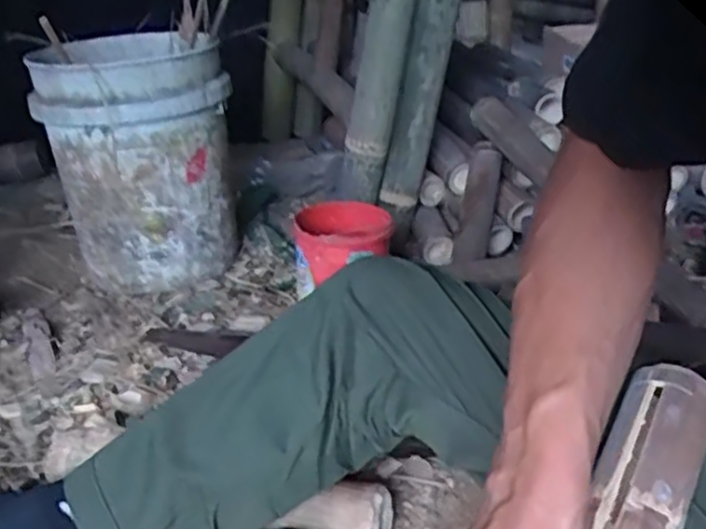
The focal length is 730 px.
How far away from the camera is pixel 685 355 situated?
56.1 cm

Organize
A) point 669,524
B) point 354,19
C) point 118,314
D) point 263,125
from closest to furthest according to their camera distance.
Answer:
point 669,524, point 118,314, point 354,19, point 263,125

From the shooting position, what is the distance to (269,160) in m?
1.69

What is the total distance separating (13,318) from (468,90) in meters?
0.90

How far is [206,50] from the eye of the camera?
113.5 centimetres

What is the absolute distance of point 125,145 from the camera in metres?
1.09

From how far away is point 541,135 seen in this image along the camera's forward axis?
121.1cm

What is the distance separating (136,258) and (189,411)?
0.56 m

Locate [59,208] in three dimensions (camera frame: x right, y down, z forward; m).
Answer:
(-0.603, -0.116, 1.502)

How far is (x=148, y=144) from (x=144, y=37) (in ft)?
0.83

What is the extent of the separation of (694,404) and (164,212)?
874mm

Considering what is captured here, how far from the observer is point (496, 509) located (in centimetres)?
35.6

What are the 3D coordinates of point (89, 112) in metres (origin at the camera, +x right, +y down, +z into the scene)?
(-0.379, -0.220, 1.053)

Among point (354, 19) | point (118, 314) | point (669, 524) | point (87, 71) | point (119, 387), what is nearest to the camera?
point (669, 524)

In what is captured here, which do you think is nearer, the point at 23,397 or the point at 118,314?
the point at 23,397

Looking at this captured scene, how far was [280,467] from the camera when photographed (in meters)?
0.61

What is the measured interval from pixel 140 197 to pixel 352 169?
348 millimetres

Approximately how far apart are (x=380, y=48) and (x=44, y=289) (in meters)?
0.67

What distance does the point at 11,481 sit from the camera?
0.83 meters

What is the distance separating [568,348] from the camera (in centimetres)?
38.1

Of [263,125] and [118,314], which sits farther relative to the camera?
[263,125]

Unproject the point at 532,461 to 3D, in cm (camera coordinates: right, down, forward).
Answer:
(8.8, 9.7, 35.9)

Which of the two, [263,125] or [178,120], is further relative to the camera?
[263,125]
